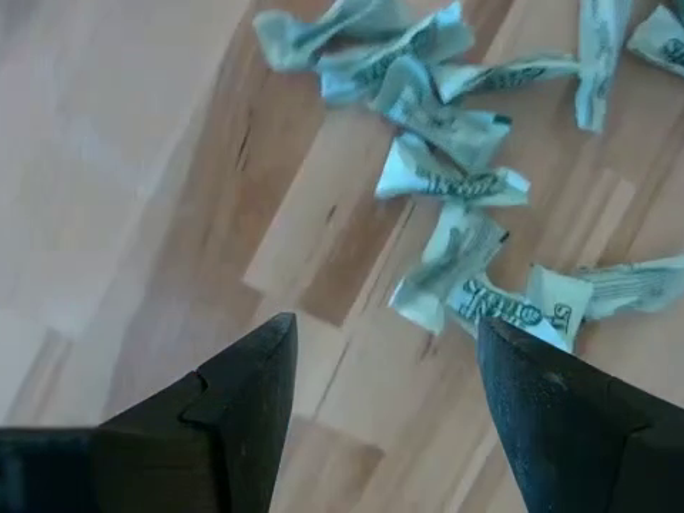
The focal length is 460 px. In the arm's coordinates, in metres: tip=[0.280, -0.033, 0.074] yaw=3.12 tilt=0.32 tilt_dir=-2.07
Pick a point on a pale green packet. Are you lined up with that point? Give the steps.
Pale green packet: at (660, 43)
Going straight down, the gripper lands at: (348, 296)
Offset right in the picture: about 0.131 m
Offset up in the picture: about 0.104 m
Picture right, in the arm's axes = (cos(yaw), sin(yaw)) = (cos(3.12), sin(3.12)) = (-1.000, 0.022)
Picture up, in the arm's axes = (-sin(yaw), cos(yaw)) = (-0.022, -1.000)
Move = offset right * picture right + offset up * picture up = 0.131 * (-1.000, 0.022) + 0.104 * (-0.022, -1.000) = (-0.133, -0.101) m
Goal = tip + move = (0.280, -0.033) + (-0.133, -0.101) = (0.147, -0.134) m
Distance to move = sqrt((-0.133)^2 + (-0.101)^2) = 0.167 m
Lined up (within 0.02 m)? 0.167 >= 0.02, so no
